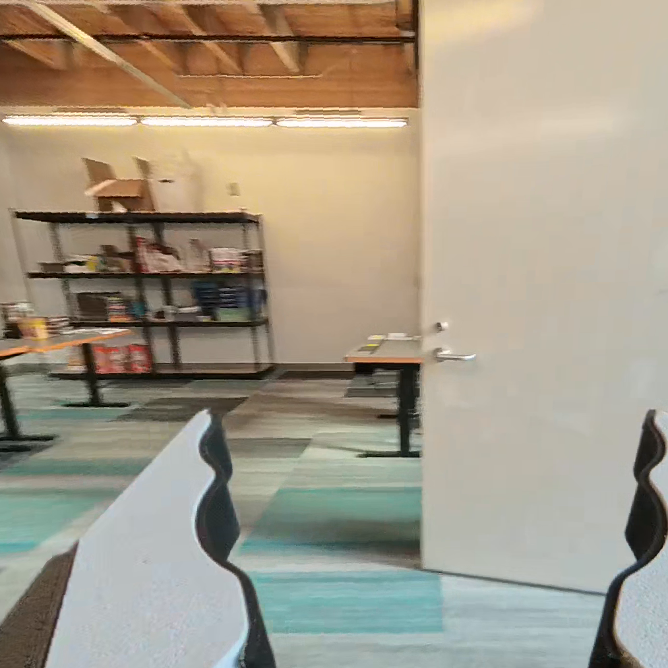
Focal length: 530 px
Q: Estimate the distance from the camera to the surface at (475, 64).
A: About 1.78 metres.
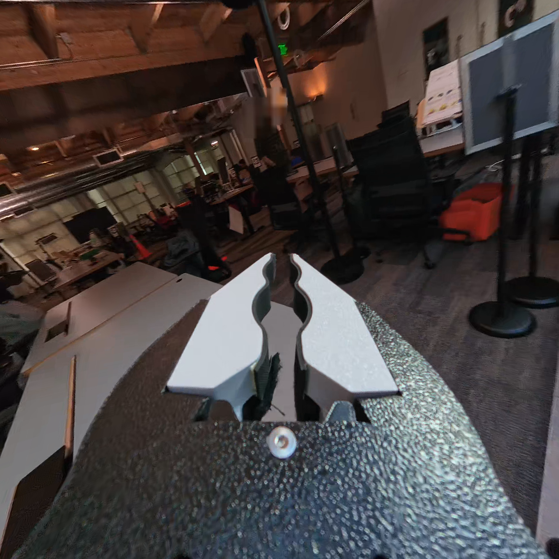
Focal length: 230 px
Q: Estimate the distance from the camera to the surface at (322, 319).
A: About 0.09 metres.
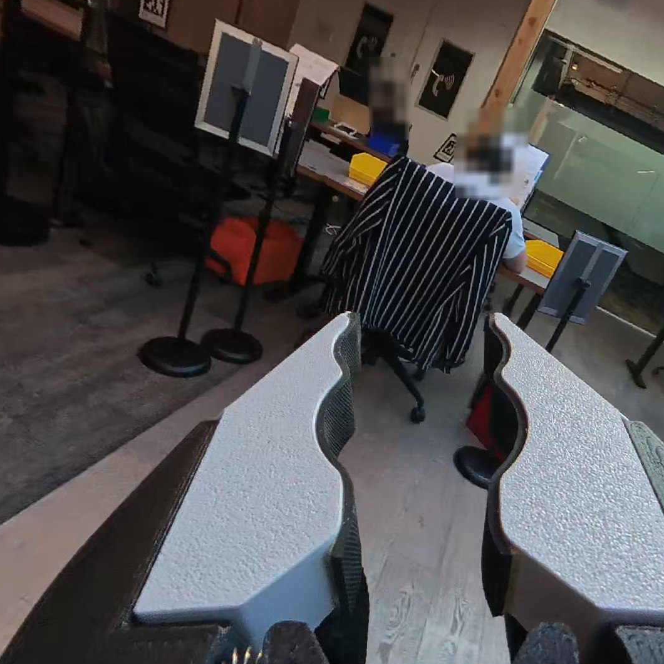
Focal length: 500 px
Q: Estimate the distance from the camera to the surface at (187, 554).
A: About 0.07 metres.
